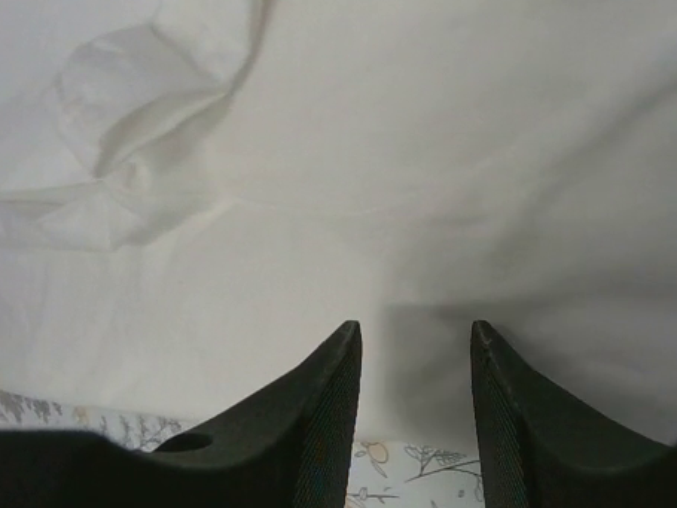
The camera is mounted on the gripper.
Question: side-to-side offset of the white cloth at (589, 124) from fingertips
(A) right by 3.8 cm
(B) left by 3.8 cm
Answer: A

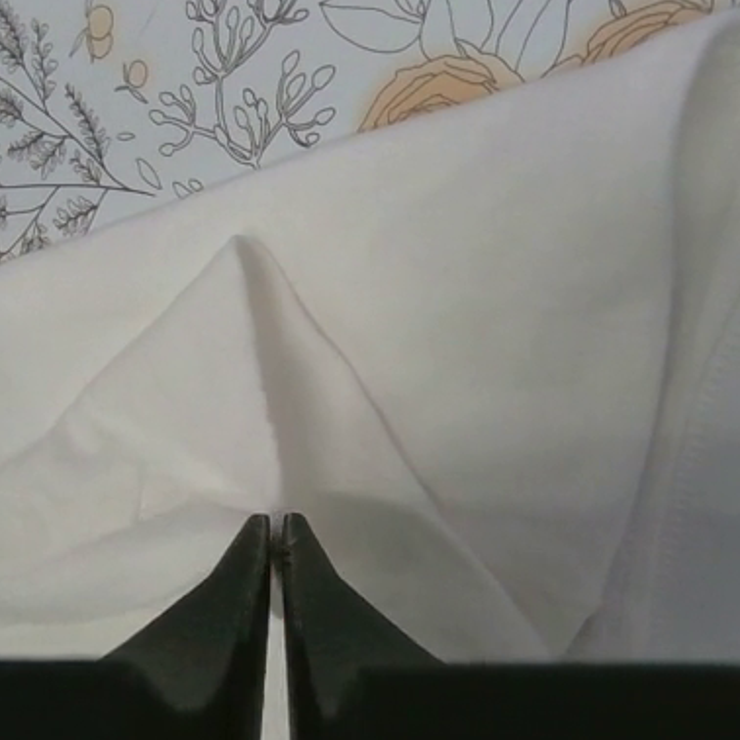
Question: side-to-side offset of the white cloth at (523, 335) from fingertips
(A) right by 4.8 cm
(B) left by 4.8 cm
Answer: A

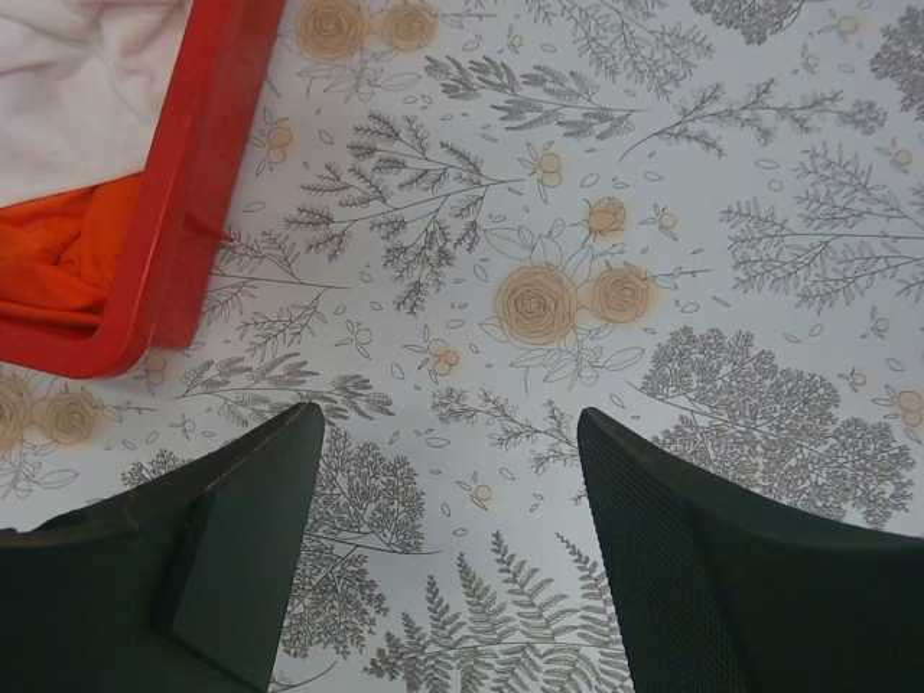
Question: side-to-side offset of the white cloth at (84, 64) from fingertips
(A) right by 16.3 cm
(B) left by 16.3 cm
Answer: B

